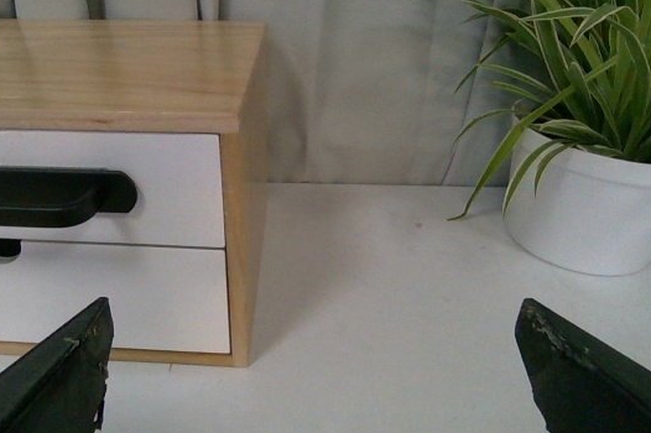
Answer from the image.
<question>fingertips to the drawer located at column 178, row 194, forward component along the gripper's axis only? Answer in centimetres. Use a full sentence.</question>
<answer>Only counting the approach direction, the drawer located at column 178, row 194 is forward of the fingertip plane by 18.5cm.</answer>
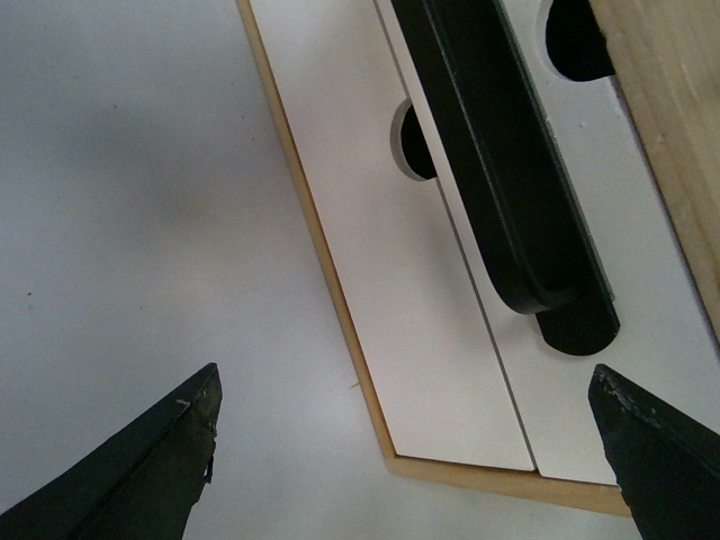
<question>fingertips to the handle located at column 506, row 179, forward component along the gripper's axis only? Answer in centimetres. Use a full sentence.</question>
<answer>Only counting the approach direction, the handle located at column 506, row 179 is forward of the fingertip plane by 7.0cm.</answer>
